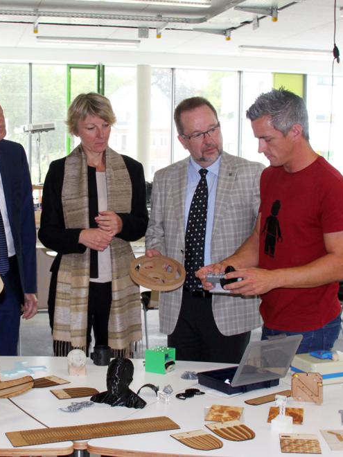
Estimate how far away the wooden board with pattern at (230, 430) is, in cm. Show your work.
Edges: (210, 431), (253, 431)
Physical span ≈ 12.8 cm
Span in pixels = 253 - 210 = 43 px
Focal length ≈ 640 px
Depth = focal length · physical span / span in pixels = 640 · 12.8 / 43 = 190.5 cm
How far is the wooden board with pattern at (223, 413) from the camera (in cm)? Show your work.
Edges: (204, 413), (242, 414)
Physical span ≈ 11.9 cm
Span in pixels = √((242 - 204)² + (414 - 413)²) = 38 px
Depth = focal length · physical span / span in pixels = 640 · 11.9 / 38 = 200.4 cm
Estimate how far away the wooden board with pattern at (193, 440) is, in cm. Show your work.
Edges: (176, 440), (221, 440)
Physical span ≈ 12.8 cm
Span in pixels = 221 - 176 = 45 px
Depth = focal length · physical span / span in pixels = 640 · 12.8 / 45 = 182.0 cm
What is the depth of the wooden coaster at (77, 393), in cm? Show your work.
Edges: (52, 394), (98, 391)
Physical span ≈ 15.7 cm
Span in pixels = √((98 - 52)² + (394 - 391)²) = 46 px
Depth = focal length · physical span / span in pixels = 640 · 15.7 / 46 = 218.4 cm
